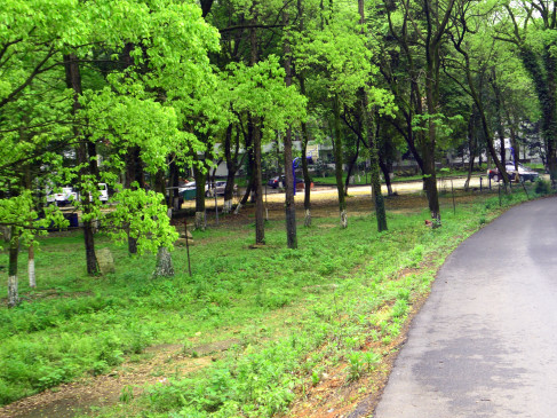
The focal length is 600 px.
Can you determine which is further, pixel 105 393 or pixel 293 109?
pixel 293 109

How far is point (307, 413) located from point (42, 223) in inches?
245

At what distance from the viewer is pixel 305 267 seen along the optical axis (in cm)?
1787

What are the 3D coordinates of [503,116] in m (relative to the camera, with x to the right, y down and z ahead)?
(18.00, -7.36, 45.52)

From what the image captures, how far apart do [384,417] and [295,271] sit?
12.0 meters

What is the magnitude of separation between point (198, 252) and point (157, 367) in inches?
472

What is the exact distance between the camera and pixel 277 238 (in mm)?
24837

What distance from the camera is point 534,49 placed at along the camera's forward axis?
36.1 meters

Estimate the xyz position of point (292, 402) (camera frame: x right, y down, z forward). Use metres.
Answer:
(0.18, 2.11, 6.89)

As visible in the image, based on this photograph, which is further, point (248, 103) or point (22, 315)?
point (248, 103)

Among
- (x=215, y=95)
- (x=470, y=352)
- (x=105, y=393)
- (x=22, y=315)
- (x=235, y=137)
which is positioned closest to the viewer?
(x=470, y=352)

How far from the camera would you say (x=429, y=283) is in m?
11.4

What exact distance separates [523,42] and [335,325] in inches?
1292

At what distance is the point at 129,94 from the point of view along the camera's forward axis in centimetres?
1218

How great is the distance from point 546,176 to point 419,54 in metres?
18.3

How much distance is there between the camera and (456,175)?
205 ft

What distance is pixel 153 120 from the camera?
10.8 metres

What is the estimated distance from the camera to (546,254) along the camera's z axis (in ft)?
43.9

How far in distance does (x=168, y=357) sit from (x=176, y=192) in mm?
26800

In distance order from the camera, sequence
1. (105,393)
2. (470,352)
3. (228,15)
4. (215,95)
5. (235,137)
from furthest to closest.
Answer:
(235,137) > (228,15) > (215,95) > (105,393) > (470,352)

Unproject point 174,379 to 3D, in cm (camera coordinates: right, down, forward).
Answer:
(-153, 253, 958)

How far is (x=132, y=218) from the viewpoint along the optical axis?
10405 millimetres

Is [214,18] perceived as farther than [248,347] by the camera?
Yes
